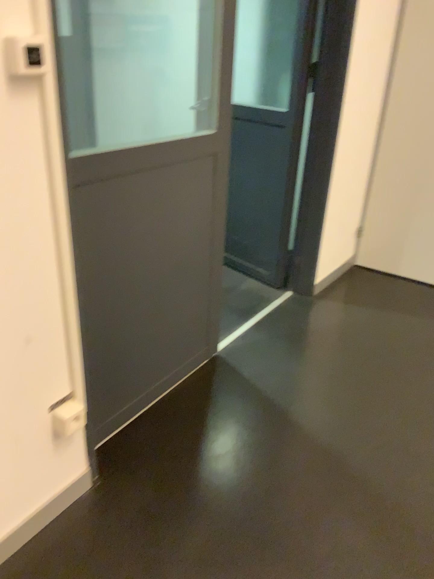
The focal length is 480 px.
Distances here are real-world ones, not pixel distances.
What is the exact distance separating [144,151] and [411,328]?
1825 mm

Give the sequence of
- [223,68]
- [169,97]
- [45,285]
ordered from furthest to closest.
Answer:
[223,68]
[169,97]
[45,285]

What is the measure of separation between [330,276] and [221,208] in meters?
1.31

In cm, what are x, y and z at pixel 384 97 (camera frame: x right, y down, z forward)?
(99, -114, 288)

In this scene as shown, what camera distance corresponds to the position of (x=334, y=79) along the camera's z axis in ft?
8.01

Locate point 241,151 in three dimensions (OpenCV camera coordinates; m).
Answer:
(0.14, -0.82, 2.92)

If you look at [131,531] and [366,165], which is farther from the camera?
[366,165]

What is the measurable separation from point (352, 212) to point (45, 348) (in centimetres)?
230

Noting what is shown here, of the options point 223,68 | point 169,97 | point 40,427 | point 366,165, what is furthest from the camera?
point 366,165

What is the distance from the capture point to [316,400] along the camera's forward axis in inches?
80.7

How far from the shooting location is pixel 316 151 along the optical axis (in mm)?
2641

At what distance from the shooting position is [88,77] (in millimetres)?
1267

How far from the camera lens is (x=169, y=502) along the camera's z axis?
1.54 meters

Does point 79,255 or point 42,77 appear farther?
point 79,255

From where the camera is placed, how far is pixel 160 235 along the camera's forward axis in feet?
5.61

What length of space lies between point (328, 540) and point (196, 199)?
1.23 metres

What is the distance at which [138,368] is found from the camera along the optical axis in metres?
1.84

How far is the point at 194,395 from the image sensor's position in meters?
2.04

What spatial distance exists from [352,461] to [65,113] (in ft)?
4.82

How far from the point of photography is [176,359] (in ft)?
6.68

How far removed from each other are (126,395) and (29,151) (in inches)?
41.0

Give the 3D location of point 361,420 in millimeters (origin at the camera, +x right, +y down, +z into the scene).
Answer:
(579, 535, 1946)

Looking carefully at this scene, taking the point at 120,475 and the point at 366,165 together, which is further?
the point at 366,165
